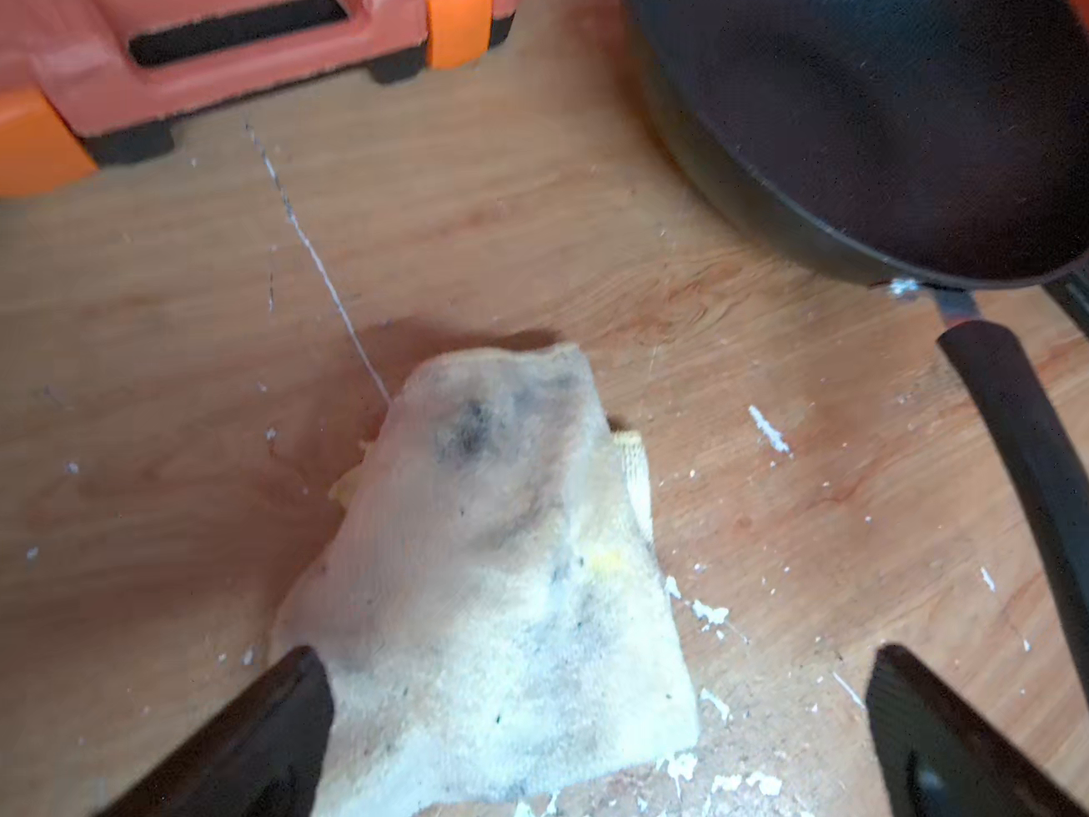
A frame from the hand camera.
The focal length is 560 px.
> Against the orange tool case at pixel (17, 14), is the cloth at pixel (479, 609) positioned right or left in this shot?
right
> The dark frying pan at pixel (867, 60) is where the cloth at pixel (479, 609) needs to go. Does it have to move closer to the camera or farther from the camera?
farther
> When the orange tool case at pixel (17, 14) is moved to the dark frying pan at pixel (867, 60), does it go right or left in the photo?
right
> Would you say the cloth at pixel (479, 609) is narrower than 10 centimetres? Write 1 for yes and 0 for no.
0
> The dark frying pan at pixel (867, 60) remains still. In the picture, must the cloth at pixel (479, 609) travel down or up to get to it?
up
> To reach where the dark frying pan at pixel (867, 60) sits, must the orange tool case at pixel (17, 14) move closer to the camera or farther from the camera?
farther
